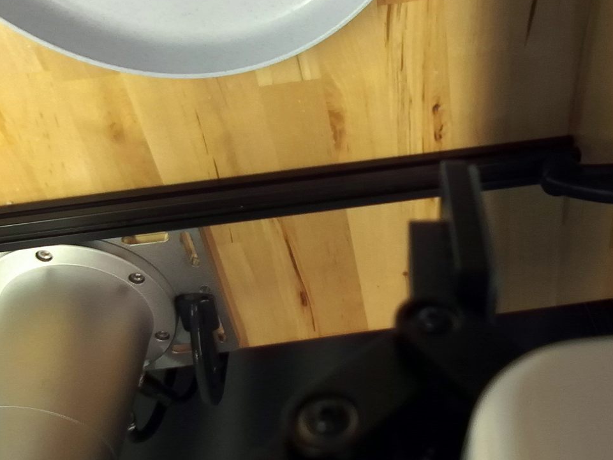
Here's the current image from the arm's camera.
The surface at x=183, y=310 lies at a distance from the surface at x=608, y=363 of about 42.5cm.
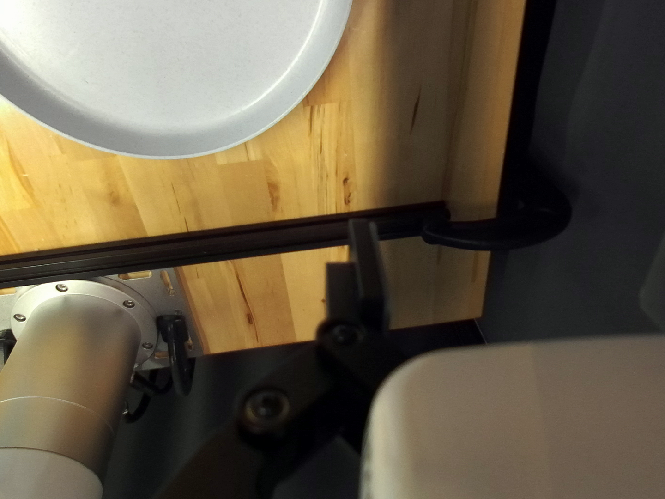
The surface at x=438, y=30 lies at a distance from the surface at x=178, y=56 of about 17.4cm.
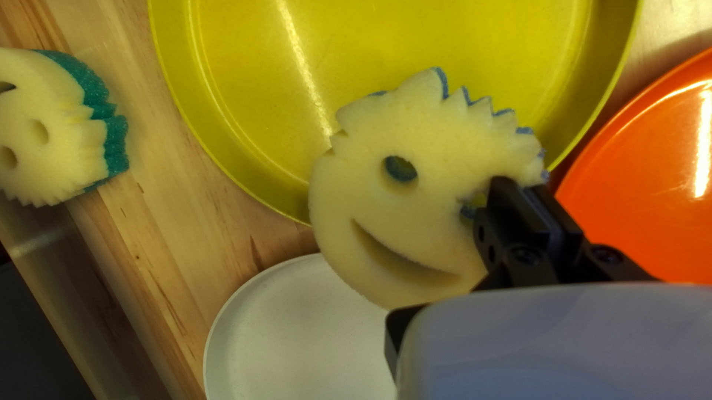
The surface at x=335, y=322 lies at a distance from the surface at x=324, y=113 of about 15.0cm.
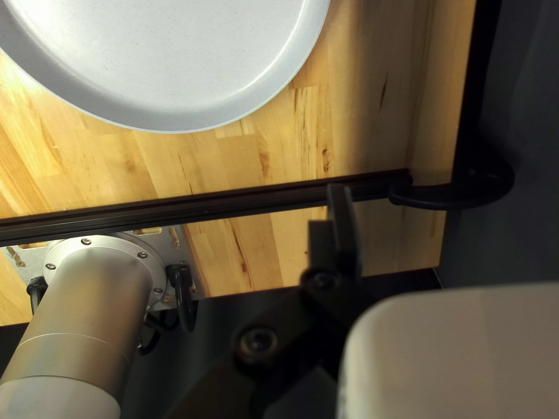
The surface at x=337, y=154 lies at a distance from the surface at x=526, y=160 of about 19.7cm.
